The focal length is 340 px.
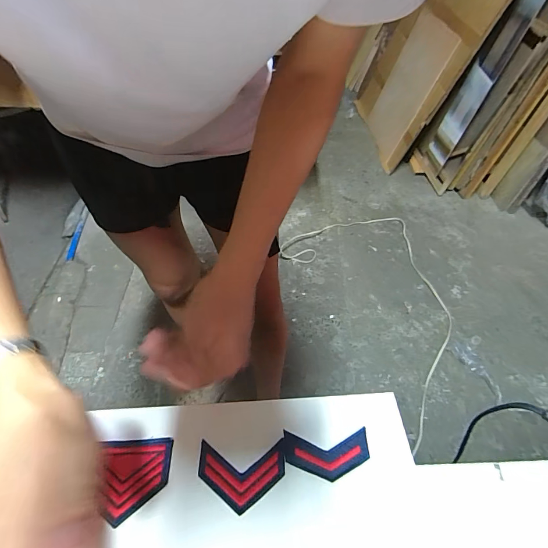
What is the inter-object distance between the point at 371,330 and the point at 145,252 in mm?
816

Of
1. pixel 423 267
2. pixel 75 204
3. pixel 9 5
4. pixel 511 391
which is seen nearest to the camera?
pixel 9 5

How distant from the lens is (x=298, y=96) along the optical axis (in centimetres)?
33.2

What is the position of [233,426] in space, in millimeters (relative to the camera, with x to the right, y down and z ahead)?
(-33, 124, 284)

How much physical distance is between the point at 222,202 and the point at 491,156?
137.8cm

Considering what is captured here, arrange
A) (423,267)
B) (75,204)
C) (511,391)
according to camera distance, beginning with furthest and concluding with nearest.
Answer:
(75,204) > (423,267) > (511,391)

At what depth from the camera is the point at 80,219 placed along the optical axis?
4.775 ft

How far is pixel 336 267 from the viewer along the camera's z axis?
133.1cm

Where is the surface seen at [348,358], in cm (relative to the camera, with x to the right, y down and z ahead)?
(23.6, 26.5, 110.1)

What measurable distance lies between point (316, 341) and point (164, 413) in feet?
2.887

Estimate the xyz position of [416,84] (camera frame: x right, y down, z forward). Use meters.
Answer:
(0.671, -0.893, 1.585)

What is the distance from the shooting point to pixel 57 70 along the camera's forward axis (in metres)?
0.227

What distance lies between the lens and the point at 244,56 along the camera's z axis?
0.242m

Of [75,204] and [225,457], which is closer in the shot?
[225,457]

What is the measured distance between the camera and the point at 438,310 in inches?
47.08

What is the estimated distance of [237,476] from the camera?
258 mm

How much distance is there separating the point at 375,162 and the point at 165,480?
1.821 m

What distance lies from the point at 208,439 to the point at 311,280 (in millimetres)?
1043

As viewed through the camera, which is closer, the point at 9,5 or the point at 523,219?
the point at 9,5

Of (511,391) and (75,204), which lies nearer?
(511,391)

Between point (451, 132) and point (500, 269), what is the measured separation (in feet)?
2.122

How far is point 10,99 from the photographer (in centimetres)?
90.6

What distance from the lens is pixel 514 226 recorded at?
1.492 m
